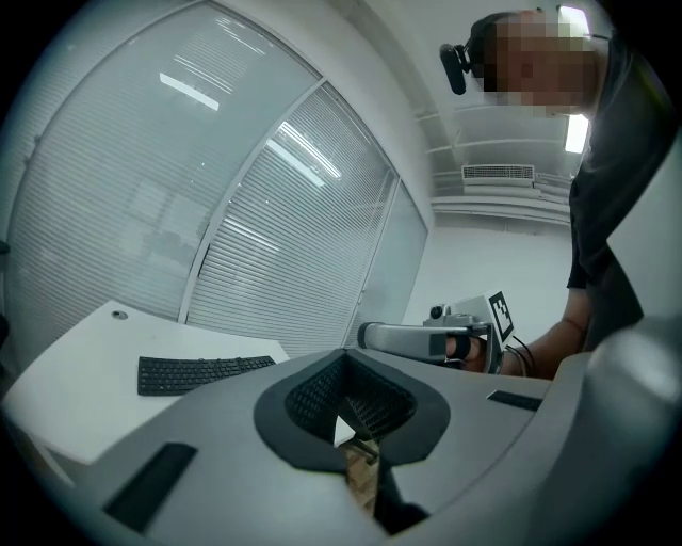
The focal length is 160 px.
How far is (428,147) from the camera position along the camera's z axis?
5.532 feet

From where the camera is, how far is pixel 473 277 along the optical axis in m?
1.632

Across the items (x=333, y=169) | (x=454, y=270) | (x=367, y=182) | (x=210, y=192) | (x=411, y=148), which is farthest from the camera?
(x=454, y=270)

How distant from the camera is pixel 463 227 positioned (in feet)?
6.113

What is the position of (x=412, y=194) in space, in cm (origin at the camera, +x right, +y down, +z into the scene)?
(74.4, -82.4, 152.2)

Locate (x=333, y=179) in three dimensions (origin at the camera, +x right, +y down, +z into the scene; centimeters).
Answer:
(-5.7, -56.3, 89.4)

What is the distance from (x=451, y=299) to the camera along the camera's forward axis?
1696 millimetres

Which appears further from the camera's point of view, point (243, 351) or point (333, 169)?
point (333, 169)

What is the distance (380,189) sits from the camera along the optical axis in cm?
120.8

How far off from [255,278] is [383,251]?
1005 mm

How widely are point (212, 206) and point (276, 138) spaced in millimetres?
454

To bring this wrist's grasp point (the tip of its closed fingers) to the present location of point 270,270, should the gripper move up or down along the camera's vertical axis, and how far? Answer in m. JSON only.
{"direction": "up", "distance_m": 0.064}

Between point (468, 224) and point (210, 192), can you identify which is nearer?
point (210, 192)

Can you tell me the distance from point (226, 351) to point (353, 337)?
0.960 m

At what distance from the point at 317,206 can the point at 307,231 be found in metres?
0.159

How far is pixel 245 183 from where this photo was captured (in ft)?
1.946

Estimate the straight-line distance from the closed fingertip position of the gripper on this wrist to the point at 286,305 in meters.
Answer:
0.807

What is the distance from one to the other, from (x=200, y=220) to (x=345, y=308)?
1.004 meters

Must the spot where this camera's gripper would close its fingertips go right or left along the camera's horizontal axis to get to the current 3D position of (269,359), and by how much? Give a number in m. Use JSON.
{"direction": "left", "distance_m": 0.276}

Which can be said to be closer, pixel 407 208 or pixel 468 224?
pixel 407 208

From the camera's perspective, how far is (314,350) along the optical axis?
1.032 metres

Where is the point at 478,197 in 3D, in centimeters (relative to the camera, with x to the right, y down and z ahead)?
(163.1, -89.4, 147.6)

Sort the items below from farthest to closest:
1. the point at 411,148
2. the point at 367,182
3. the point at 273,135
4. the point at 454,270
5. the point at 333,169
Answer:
the point at 454,270, the point at 411,148, the point at 367,182, the point at 333,169, the point at 273,135

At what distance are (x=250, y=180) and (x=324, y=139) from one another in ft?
1.715

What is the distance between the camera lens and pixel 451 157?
5.371 feet

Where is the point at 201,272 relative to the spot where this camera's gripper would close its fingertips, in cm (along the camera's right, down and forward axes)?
(-59.0, -5.4, 43.3)

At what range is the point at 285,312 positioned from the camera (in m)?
0.845
